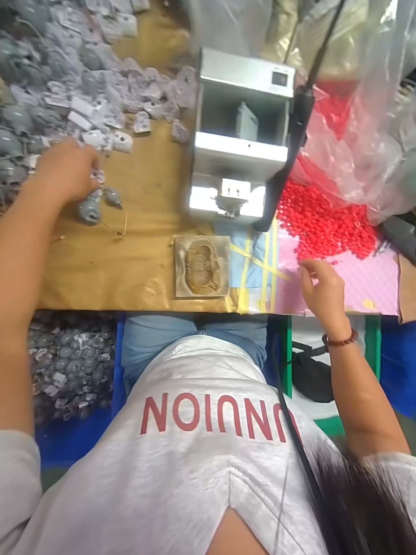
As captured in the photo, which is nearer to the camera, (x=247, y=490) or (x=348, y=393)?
(x=247, y=490)

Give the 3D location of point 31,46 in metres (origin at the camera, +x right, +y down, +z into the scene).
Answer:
(-0.284, -0.371, 0.319)

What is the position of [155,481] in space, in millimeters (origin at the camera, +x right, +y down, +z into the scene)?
(-40, 155, 151)

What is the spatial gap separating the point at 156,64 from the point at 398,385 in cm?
134.2

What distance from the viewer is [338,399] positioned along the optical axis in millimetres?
350

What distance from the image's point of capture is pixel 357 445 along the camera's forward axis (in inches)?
12.42

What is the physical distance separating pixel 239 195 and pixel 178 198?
0.141 meters

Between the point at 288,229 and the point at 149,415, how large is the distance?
0.400 meters

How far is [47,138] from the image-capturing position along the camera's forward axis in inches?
13.64

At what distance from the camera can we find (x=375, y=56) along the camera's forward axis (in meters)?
0.333

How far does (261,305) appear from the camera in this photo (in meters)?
0.423

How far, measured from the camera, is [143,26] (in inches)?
14.91

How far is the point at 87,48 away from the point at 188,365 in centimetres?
58.2

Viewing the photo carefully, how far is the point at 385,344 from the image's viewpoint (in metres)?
0.875

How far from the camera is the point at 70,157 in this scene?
0.924 feet

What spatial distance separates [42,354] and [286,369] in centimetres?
79.0

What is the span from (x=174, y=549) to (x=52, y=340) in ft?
2.231

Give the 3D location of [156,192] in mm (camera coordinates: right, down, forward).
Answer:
(-101, -166, 388)

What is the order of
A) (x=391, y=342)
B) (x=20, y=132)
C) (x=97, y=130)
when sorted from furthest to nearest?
(x=391, y=342)
(x=97, y=130)
(x=20, y=132)

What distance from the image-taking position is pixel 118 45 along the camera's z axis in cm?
36.8

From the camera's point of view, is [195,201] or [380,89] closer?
[195,201]

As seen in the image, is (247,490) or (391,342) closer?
(247,490)

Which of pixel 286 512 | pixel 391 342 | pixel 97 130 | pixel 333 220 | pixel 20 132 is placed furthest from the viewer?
pixel 391 342
